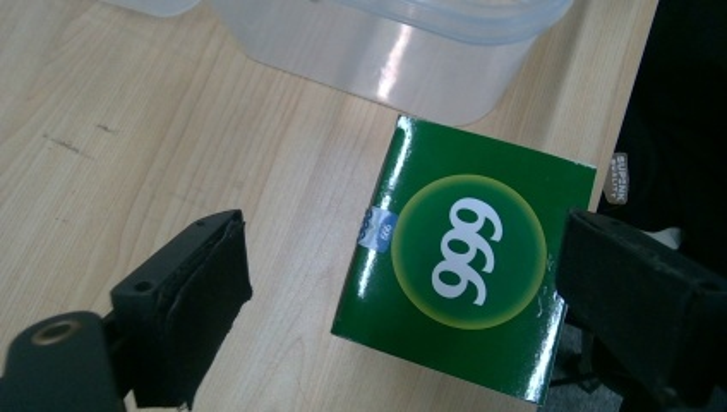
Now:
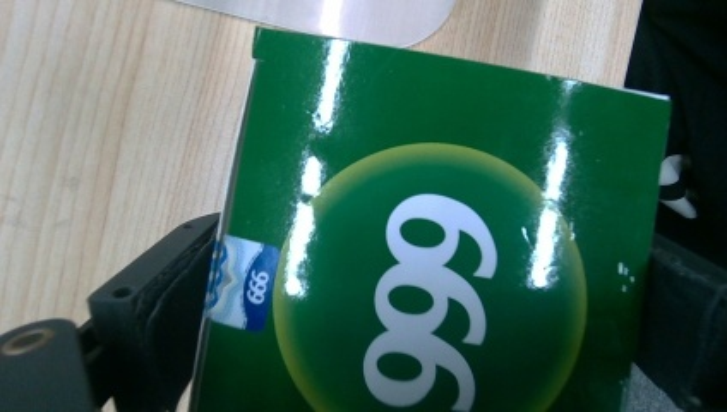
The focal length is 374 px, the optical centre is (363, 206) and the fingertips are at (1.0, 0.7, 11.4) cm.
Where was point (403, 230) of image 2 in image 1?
[458, 213]
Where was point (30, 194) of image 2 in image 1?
[212, 189]
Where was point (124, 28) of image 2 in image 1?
[286, 95]
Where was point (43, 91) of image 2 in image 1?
[232, 128]
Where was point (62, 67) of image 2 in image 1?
[246, 115]
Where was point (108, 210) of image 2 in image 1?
[258, 205]
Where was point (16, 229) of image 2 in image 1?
[200, 209]
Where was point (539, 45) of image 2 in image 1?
[552, 132]
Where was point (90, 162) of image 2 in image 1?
[252, 173]
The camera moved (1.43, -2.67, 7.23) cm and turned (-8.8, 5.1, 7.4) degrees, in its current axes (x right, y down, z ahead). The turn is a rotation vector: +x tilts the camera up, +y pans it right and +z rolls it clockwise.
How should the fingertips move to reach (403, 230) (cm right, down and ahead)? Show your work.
Same point in image 1: (458, 213)
Lens distortion: small
Corrected for the turn = (458, 213) rotated by (8.8, -5.1, -7.4) degrees = (421, 146)
Parallax in y = 146 - 230 = -84 px
Pixels from centre = 146 - 206 = -60 px
Depth = (focal length × move down - pixels from centre × move ahead) / parallax = (374 × (-2.67) - (-60) × 7.23) / (-84) = (-998.58 - (-433.8)) / (-84) = -564.78 / (-84) = 6.7 cm
Right of the camera = (x - centre x) × depth / focal length = (403 - 363) × 6.7 / 374 = 0.7 cm
Down from the camera = (y - centre y) × depth / focal length = (230 - 206) × 6.7 / 374 = 0.4 cm
From the fingertips = (right, down, depth) - fingertips = (0.7, 0.4, 6.7) - (1.0, 0.7, 11.4) = (-0.3, -0.3, -4.7) cm
Between the fingers? maybe
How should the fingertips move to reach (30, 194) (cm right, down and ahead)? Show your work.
Same point in image 1: (212, 189)
Lens distortion: small
Corrected for the turn = (212, 189) rotated by (8.8, -5.1, -7.4) degrees = (164, 152)
Parallax in x = 164 - 30 = 134 px
Pixels from centre = 164 - 363 = -199 px
Depth = (focal length × move right - pixels from centre × move ahead) / parallax = (374 × 1.43 - (-199) × 7.23) / 134 = (534.82 - (-1438.77)) / 134 = 1973.59 / 134 = 14.7 cm
Right of the camera ≈ -13.3 cm
Down from the camera ≈ -0.5 cm
From the fingertips = (right, down, depth) - fingertips = (-13.3, -0.5, 14.7) - (1.0, 0.7, 11.4) = (-14.3, -1.2, 3.3) cm
Between the fingers? no
